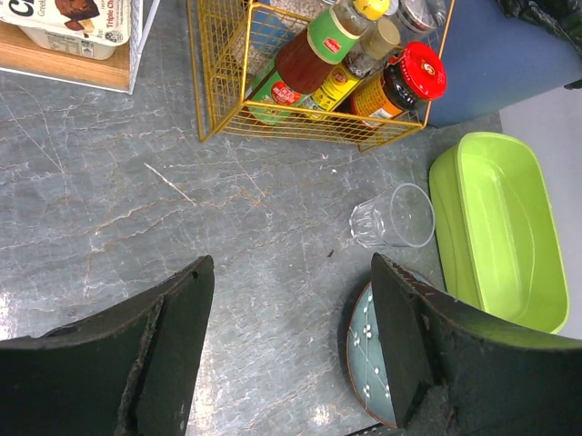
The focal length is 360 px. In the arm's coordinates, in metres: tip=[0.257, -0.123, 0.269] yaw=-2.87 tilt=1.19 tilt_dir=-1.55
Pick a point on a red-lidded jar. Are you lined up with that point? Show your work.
Red-lidded jar: at (413, 79)
Where the gripper would land, going straight down: (162, 292)
Gap right in the picture ≈ 0.192 m
Gap up in the picture ≈ 0.209 m
Picture right, in the arm's axes = (cos(yaw), sin(yaw)) = (cos(-2.87), sin(-2.87)) = (-0.963, -0.268)
Picture up, in the arm's axes = (-sin(yaw), cos(yaw)) = (0.268, -0.963)
Move = gap right · picture right + gap up · picture up = 0.192 · (-0.963, -0.268) + 0.209 · (0.268, -0.963) = (-0.129, -0.253) m
Goal = tip + move = (0.257, -0.123) + (-0.129, -0.253) = (0.128, -0.376) m
Distance to move = √((-0.129)² + (-0.253)²) = 0.284 m
Lined up (within 0.02 m)? 0.284 ≥ 0.02, so no
